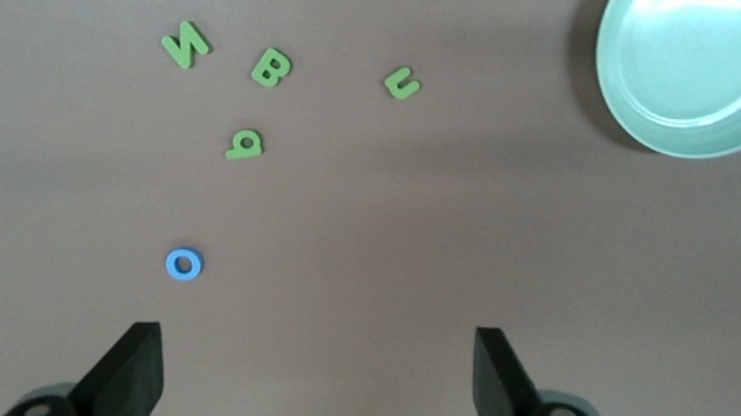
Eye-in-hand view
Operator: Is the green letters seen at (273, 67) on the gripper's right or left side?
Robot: left
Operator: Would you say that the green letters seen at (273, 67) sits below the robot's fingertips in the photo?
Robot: no
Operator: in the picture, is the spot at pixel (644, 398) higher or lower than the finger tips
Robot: lower
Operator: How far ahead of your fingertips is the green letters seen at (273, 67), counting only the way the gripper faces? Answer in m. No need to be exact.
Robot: 0.31
